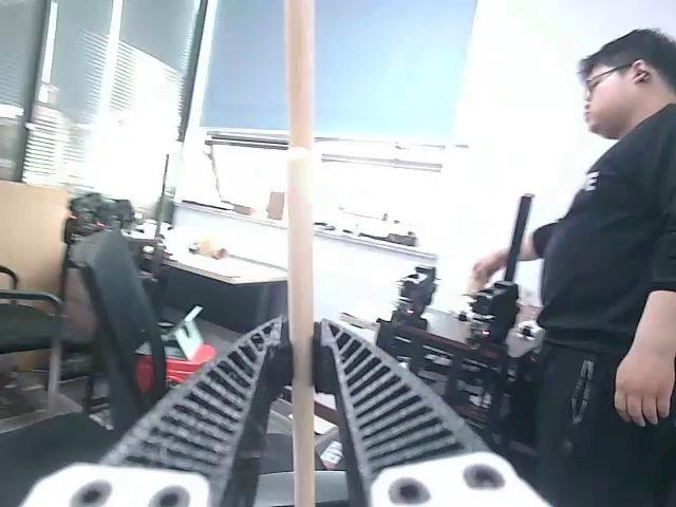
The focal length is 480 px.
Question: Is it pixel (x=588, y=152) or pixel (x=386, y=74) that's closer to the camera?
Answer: pixel (x=588, y=152)

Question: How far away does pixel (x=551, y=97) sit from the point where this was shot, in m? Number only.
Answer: 2.12

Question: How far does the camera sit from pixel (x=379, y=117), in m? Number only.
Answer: 2.52

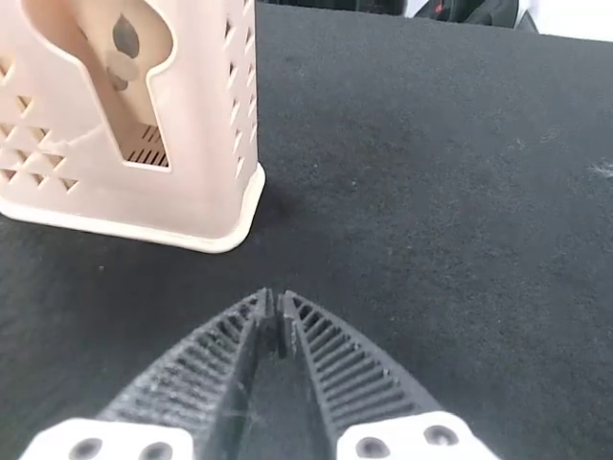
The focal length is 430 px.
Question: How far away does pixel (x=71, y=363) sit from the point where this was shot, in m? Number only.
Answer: 0.19

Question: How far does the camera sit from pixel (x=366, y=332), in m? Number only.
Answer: 0.20

